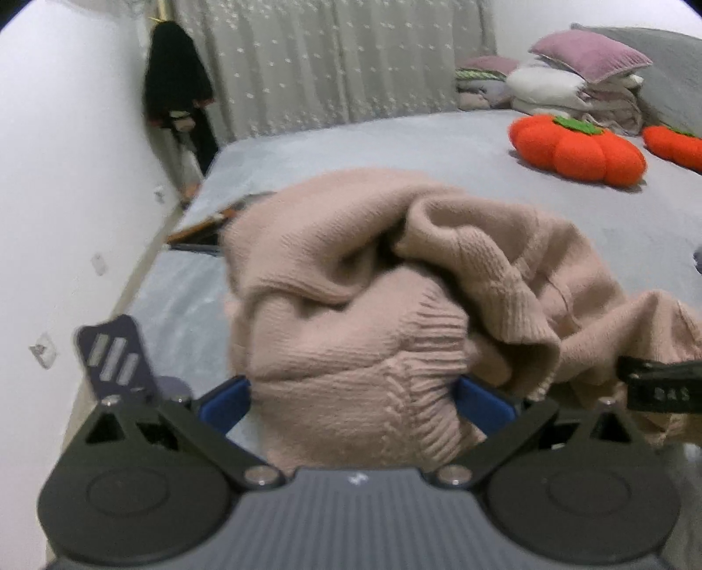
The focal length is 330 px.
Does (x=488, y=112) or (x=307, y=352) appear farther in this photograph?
(x=488, y=112)

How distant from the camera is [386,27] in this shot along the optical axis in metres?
1.74

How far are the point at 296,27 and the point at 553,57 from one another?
1.66 m

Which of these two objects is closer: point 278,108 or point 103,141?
point 103,141

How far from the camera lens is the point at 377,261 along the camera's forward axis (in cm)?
19.0

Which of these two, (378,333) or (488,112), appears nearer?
(378,333)

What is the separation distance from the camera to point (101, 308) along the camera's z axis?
1.02 m

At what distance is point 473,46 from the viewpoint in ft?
6.41

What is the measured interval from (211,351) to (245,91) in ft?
7.42

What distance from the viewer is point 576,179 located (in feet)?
1.82

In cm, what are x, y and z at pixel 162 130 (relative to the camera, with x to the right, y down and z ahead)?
(-143.8, -126.4, 183.9)

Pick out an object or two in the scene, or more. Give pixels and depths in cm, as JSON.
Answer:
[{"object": "dark phone stand", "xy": [116, 358], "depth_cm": 18.7}, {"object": "crumpled beige knit sweater", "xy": [394, 281], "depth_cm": 17.0}, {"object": "grey bed", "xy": [359, 145], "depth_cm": 93.5}]

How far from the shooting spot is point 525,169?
626 mm

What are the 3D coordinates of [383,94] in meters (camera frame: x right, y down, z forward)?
(0.195, -1.547, 2.067)

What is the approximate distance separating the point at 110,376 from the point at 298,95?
7.729 feet

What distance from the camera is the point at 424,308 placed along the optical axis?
0.15 meters

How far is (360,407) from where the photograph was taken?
124 millimetres

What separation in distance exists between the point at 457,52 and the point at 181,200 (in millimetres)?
2449
